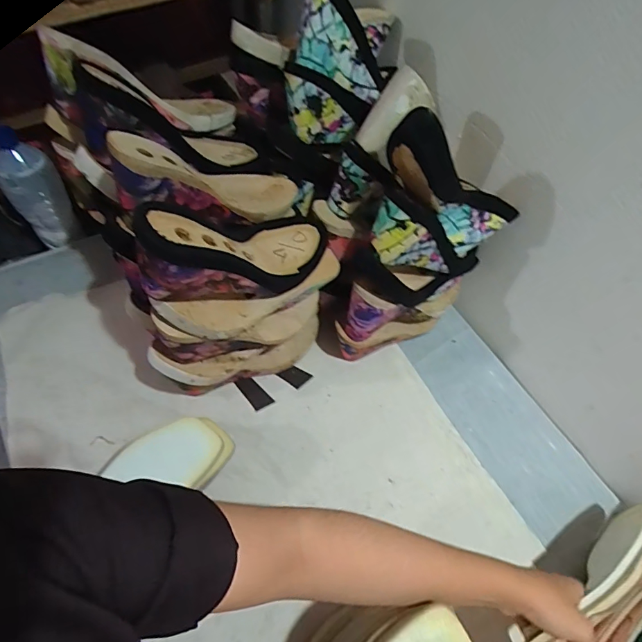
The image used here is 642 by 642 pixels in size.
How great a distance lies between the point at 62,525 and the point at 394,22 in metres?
0.656

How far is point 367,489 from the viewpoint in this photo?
23.12 inches

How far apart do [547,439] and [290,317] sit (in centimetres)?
41.9

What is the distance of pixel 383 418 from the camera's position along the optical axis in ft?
2.120

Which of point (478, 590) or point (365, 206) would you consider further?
point (365, 206)

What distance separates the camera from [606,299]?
0.530 meters

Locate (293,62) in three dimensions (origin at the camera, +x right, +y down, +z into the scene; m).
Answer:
(-0.032, -0.297, 0.510)

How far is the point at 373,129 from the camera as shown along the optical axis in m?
0.483

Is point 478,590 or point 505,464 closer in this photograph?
point 478,590

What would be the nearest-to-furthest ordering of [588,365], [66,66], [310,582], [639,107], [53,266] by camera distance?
[310,582]
[639,107]
[66,66]
[588,365]
[53,266]

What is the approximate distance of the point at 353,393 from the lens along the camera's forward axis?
663 millimetres

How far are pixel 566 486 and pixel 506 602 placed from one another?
28.8 centimetres

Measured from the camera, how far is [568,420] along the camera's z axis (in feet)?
2.113

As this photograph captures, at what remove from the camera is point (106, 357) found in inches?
24.78

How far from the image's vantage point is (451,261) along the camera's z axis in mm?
583

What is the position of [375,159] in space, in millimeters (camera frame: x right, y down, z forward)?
(62, -186, 509)

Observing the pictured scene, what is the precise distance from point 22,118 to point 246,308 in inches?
19.47

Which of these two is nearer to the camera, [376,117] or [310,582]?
[310,582]

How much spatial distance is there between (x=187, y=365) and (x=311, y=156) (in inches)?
12.67

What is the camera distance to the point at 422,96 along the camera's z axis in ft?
1.509

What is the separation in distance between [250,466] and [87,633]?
385 mm

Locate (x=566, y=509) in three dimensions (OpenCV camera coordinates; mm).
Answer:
(332, 254, 601)

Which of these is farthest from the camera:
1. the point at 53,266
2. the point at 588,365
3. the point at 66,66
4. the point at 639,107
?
the point at 53,266
